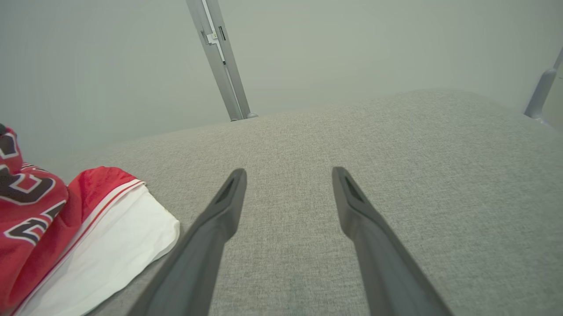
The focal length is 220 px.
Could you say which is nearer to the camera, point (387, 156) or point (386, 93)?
point (387, 156)

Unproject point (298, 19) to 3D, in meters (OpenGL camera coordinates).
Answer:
(0.043, 0.361, -0.556)

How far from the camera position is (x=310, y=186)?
218 millimetres

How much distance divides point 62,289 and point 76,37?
0.714m

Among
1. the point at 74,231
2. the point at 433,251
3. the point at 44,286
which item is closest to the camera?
the point at 433,251

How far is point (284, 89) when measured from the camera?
0.669 m

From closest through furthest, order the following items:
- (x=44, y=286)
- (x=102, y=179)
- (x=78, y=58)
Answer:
(x=44, y=286), (x=102, y=179), (x=78, y=58)

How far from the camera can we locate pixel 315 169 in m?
0.238

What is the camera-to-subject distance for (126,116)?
72.0cm

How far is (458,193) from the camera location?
182 millimetres

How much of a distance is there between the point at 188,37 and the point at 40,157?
821 millimetres

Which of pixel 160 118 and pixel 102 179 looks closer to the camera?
pixel 102 179

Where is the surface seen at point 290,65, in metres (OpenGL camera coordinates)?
(0.024, 0.269, -0.625)

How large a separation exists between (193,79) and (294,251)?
2.064 feet

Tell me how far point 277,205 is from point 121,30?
68.4 centimetres

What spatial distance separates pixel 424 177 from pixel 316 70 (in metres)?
0.510

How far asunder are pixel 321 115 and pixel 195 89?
1.547ft

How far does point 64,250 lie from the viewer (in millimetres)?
210

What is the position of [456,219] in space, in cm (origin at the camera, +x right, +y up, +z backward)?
(13.4, -4.7, -16.4)

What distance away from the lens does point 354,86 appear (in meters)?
0.652

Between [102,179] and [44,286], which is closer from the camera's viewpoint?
[44,286]

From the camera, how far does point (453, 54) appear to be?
0.584 metres

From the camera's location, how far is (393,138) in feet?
0.854
